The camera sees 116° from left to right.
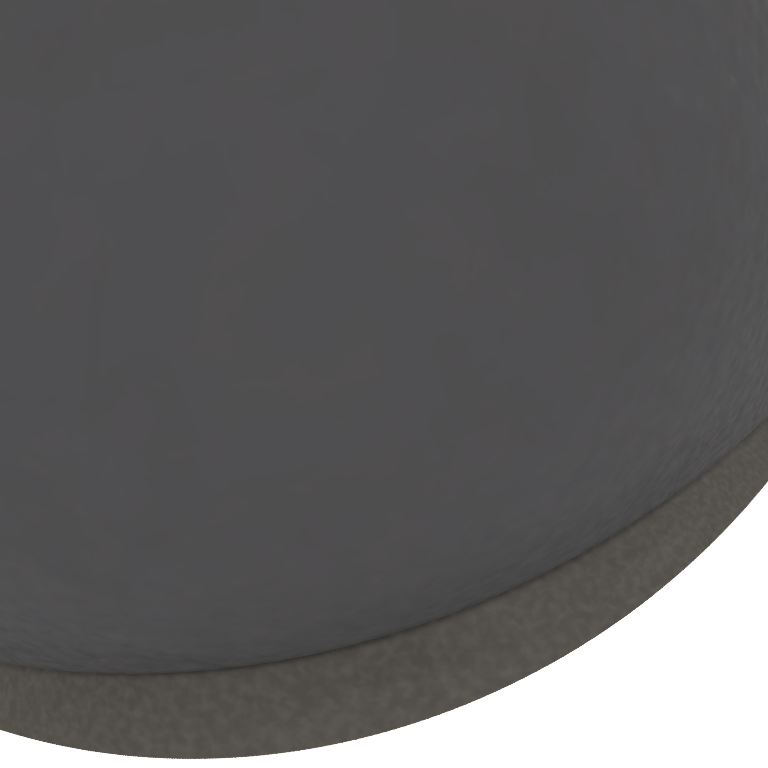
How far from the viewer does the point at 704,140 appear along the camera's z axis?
16.96 inches

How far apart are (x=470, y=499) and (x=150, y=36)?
0.888 meters

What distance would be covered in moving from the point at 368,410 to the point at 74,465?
457 millimetres

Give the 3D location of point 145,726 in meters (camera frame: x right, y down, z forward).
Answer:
(-0.830, 1.192, 0.737)

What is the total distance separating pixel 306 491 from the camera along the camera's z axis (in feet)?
1.920

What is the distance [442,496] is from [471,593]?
2.135 feet

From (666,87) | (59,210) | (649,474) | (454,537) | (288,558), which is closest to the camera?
(59,210)

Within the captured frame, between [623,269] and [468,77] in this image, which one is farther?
[623,269]

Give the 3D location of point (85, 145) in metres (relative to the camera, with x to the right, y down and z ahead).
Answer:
(-0.294, -0.235, 0.238)

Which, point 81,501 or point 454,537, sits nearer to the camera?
point 81,501

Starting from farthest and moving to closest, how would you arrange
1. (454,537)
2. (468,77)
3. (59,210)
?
(454,537) > (468,77) > (59,210)

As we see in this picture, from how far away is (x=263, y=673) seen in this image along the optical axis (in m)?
0.990

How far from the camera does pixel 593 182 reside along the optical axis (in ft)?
1.416

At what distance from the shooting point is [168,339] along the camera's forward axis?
38.3cm

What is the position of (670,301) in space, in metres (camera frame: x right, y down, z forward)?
(0.606, -0.174, 0.629)

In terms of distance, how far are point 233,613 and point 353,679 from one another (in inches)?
21.56

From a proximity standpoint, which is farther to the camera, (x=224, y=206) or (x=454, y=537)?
(x=454, y=537)

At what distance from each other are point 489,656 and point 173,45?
159.3 centimetres

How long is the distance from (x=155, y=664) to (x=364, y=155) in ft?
4.933

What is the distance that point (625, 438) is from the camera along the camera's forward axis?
0.866m

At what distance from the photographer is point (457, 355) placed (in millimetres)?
527

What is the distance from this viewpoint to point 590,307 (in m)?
0.560

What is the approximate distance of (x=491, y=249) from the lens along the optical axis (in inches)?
17.68
